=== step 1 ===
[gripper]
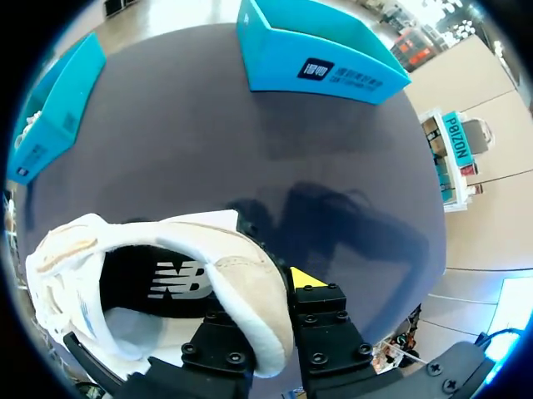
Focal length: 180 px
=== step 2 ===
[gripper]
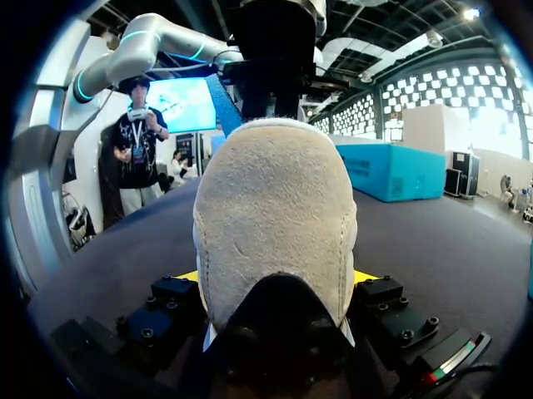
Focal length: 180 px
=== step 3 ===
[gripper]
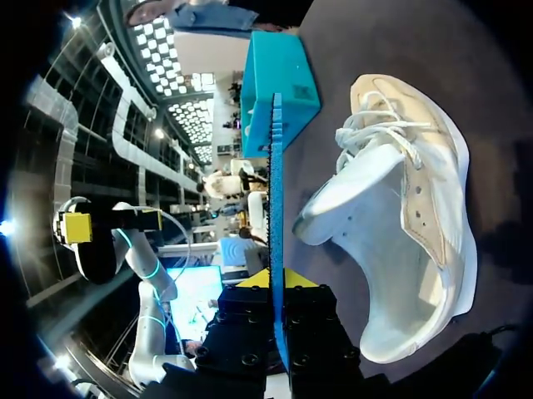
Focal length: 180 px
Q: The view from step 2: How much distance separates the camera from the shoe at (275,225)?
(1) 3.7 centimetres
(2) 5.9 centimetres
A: 2
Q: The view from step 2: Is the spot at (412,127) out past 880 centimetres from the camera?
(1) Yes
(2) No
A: 2
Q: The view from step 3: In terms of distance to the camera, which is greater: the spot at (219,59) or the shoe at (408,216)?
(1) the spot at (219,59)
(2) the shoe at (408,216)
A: 1
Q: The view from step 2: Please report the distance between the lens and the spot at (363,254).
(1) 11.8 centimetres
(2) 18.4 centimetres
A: 2
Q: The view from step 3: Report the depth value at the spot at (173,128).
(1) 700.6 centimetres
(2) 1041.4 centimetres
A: 1
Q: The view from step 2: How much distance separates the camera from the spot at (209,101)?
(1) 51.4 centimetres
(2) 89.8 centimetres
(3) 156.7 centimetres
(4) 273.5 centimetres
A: 3
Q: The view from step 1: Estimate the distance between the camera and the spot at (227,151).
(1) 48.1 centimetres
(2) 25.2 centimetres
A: 2
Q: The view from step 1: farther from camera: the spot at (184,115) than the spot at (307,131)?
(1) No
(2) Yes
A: 1
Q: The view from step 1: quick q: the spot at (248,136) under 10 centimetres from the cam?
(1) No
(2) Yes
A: 1
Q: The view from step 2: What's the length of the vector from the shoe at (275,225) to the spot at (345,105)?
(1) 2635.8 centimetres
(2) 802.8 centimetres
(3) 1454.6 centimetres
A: 2
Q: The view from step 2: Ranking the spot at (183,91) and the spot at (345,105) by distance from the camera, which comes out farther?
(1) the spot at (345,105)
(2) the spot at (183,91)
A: 1
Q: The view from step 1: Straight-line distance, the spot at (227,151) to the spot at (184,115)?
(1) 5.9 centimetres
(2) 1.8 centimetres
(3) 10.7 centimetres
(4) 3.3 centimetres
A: 3
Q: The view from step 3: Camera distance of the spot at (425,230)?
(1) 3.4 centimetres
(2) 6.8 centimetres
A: 2
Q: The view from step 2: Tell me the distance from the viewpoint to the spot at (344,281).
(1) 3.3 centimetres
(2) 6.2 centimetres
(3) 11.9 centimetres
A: 2
